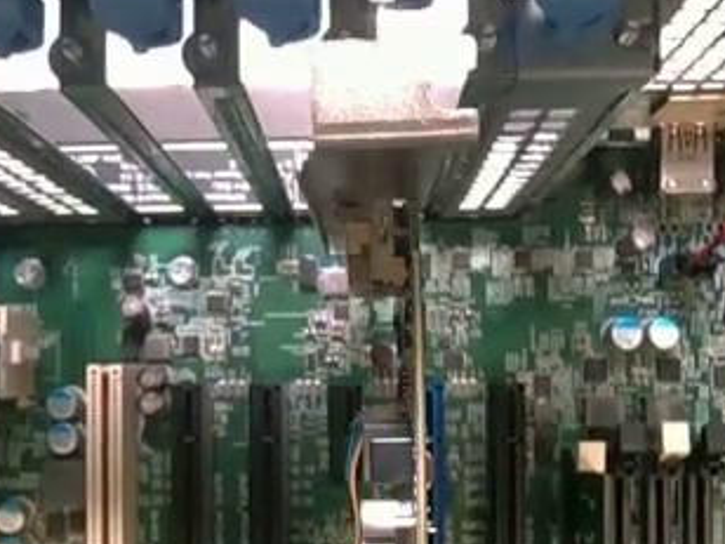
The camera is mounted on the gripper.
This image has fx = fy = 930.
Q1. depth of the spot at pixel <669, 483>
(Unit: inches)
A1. Close to 9.2 inches.

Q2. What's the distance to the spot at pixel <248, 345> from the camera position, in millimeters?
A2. Approximately 244 millimeters.

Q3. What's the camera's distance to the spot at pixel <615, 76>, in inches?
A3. 5.5 inches or so.

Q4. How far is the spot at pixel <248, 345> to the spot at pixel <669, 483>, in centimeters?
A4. The distance is about 11.4 centimeters.

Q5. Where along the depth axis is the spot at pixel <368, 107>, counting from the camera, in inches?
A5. 5.6 inches, roughly.

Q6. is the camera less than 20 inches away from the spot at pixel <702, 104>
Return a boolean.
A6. true

